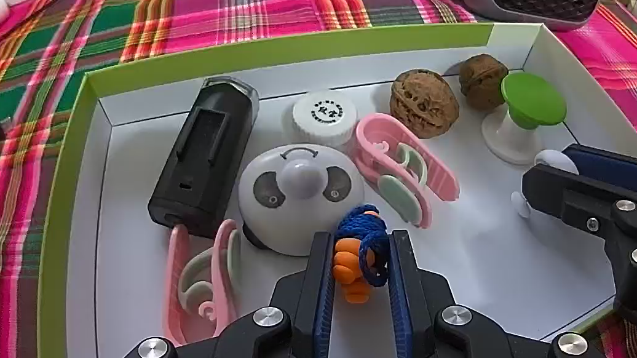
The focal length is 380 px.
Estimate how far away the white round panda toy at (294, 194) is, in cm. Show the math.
Actual span ≈ 3.7 cm
Endpoints: (257, 156), (331, 232)
Span in pixels = √((331 - 257)² + (232 - 156)²) = 106 px
Depth = focal length × actual span / span in pixels = 380 × 3.7 / 106 = 13.3 cm
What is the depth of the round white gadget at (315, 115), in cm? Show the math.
Actual span ≈ 2.6 cm
Endpoints: (292, 111), (356, 124)
Span in pixels = √((356 - 292)² + (124 - 111)²) = 65 px
Depth = focal length × actual span / span in pixels = 380 × 2.6 / 65 = 15.2 cm
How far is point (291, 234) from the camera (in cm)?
12.2
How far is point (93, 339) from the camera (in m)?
0.095
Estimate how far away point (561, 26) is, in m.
0.248
